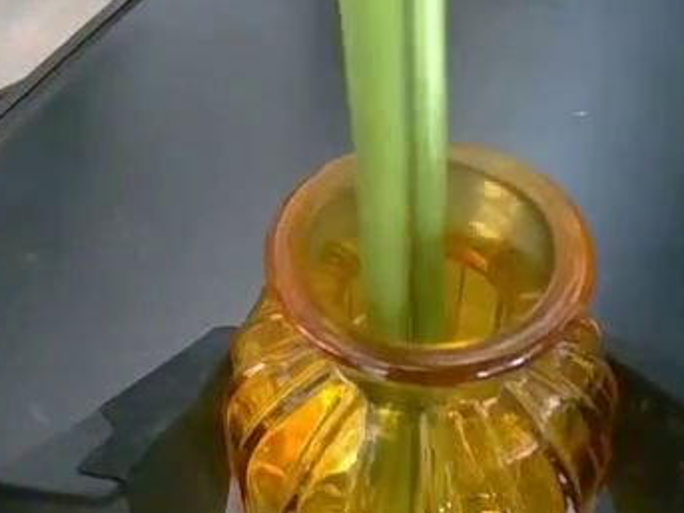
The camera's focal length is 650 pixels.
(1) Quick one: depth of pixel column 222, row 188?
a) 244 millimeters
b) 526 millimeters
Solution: a
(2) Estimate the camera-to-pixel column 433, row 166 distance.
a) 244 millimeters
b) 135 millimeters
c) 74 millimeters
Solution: c
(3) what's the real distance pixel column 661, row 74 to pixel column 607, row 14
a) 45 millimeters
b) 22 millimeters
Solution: a
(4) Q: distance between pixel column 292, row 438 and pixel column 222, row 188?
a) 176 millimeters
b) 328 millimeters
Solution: a
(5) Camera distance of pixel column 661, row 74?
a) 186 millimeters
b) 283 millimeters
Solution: b
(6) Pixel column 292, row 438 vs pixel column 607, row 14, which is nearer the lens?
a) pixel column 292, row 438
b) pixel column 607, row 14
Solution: a
